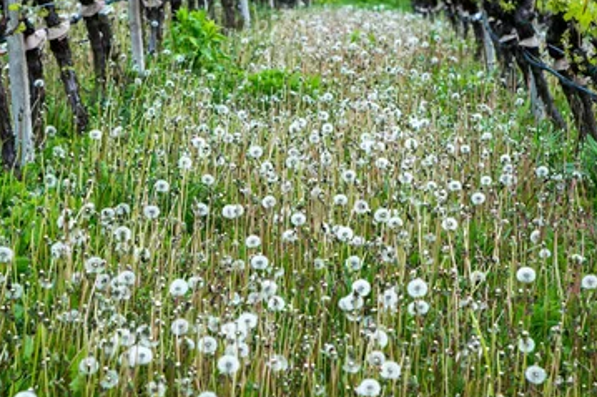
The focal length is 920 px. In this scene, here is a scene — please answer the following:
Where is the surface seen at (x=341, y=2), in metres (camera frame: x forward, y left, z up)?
(26.20, -1.22, 5.56)

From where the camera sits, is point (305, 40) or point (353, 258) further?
point (305, 40)

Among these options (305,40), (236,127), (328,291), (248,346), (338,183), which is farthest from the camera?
(305,40)

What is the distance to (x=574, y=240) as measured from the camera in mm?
4674

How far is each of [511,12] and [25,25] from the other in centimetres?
433

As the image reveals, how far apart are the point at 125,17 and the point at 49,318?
26.7ft

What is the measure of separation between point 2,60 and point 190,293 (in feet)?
15.4

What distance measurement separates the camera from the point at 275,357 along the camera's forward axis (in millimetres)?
3129

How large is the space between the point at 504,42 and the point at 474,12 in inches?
137

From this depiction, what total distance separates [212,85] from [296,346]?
4997 millimetres

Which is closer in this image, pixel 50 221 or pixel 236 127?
pixel 50 221

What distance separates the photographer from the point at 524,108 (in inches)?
321

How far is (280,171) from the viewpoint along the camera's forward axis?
5.73 meters

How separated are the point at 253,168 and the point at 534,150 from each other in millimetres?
2177

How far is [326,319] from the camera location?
4.00 m

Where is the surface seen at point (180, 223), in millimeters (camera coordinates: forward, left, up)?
(4630, 592, -125)

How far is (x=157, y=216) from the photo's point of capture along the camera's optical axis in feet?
15.0

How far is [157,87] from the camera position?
7914 millimetres

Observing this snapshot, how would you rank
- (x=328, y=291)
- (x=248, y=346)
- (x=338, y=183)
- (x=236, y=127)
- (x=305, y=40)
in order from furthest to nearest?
(x=305, y=40) → (x=236, y=127) → (x=338, y=183) → (x=328, y=291) → (x=248, y=346)

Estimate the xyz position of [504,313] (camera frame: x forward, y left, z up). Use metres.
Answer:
(4.10, -0.92, -0.51)

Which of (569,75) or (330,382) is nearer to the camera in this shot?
(330,382)

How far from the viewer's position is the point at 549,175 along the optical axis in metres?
5.89

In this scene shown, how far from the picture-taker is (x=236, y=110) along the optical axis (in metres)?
7.58
